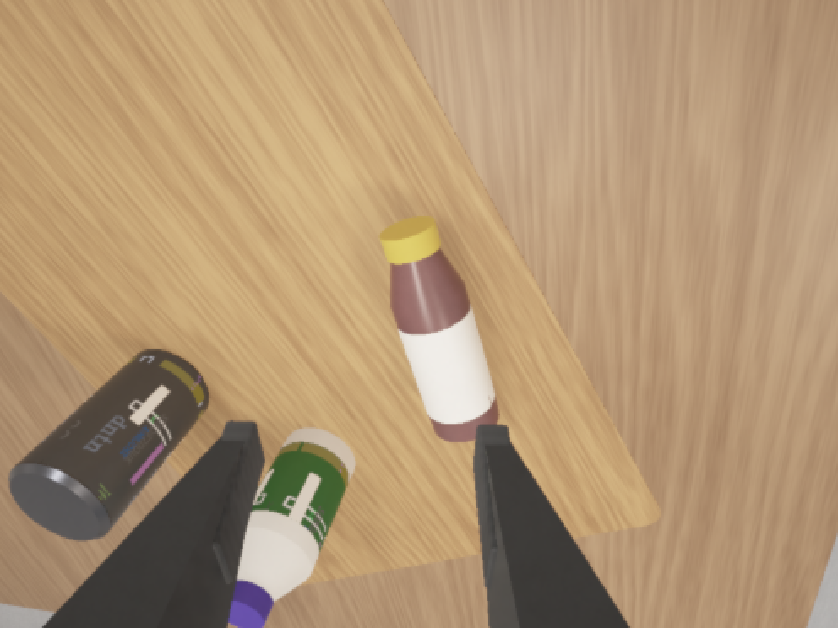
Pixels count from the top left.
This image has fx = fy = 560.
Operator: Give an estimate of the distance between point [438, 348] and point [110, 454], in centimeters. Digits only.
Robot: 20.8
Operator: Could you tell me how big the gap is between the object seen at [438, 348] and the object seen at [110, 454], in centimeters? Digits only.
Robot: 17.1
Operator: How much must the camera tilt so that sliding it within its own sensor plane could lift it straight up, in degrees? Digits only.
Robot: 56
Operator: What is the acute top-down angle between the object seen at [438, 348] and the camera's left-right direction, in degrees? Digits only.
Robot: 74
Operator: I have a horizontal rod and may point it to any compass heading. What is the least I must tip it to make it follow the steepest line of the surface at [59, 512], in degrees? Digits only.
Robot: 0
